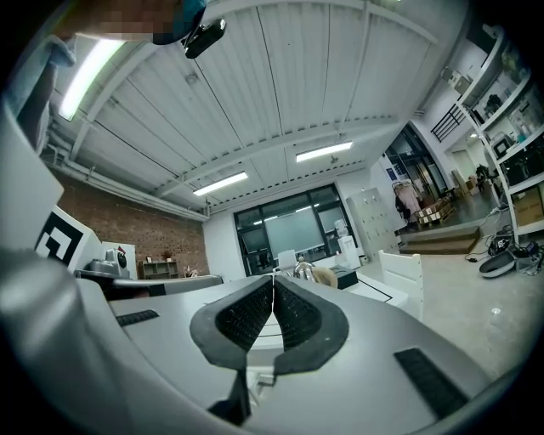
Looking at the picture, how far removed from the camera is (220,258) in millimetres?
3798

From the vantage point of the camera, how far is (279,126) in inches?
73.86

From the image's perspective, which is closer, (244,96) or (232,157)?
(244,96)

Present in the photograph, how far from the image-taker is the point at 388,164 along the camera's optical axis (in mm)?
3544

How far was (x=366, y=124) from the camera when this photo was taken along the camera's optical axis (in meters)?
1.88

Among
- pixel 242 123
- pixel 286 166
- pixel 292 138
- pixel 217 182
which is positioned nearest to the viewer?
pixel 242 123

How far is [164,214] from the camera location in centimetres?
270.5

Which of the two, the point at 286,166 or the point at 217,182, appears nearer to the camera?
the point at 217,182

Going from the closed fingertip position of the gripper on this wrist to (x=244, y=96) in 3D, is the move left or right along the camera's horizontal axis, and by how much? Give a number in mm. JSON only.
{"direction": "left", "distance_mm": 356}

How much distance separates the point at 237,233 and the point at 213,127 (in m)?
3.22

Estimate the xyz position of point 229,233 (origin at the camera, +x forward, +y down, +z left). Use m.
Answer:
(3.961, 0.636, 1.380)

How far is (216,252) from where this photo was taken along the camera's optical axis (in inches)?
152.06

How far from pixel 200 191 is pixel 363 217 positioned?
12.723 ft

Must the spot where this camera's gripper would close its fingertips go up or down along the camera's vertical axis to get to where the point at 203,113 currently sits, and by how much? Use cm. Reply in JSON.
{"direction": "up", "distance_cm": 136.6}

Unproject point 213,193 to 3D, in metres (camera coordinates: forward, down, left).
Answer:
(3.367, -0.557, 1.650)

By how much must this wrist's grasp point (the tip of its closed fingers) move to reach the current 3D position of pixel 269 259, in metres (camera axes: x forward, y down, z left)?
(3.724, 1.373, 0.096)

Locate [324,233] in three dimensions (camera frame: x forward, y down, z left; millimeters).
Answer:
(3746, 608, -1555)

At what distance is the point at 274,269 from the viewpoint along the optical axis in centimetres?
276.6

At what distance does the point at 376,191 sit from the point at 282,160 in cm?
271.8

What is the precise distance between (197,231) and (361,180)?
5.55 metres

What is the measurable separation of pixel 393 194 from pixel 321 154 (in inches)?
124.26

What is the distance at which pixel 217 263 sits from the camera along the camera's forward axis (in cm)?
377.0

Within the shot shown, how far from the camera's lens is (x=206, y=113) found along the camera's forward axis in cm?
133.5

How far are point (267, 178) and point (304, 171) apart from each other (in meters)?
1.10

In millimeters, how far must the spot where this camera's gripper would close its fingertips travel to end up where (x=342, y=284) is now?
660

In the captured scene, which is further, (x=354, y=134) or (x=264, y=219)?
(x=264, y=219)

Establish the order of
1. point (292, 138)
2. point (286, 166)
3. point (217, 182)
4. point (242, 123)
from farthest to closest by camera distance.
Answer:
point (286, 166), point (217, 182), point (292, 138), point (242, 123)
